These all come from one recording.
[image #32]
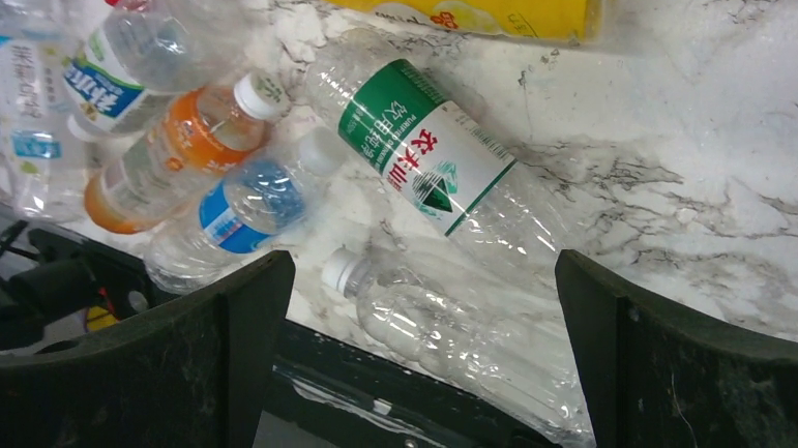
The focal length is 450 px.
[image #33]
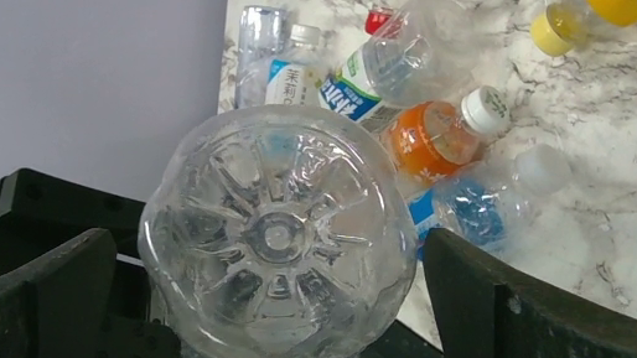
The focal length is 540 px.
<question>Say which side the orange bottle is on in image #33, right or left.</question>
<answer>Right.</answer>
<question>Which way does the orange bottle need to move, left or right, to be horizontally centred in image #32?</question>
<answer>Right.</answer>
